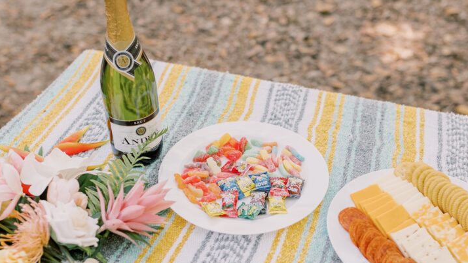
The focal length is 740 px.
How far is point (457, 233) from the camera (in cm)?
98.0
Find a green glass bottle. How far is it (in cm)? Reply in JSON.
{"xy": [127, 74], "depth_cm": 110.3}
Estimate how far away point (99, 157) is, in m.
1.173
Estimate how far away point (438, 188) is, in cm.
102.6
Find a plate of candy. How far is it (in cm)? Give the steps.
Pixel: (244, 177)
Endpoints: (158, 177), (327, 178)
Span in the image = sqrt((327 - 158)^2 + (178 - 177)^2) = 169 px
True span: about 24.8 cm
Depth = focal length * true span / span in the image = 740 * 24.8 / 169 = 108.6 cm
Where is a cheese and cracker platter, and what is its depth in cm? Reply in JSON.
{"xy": [424, 235], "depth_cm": 97.0}
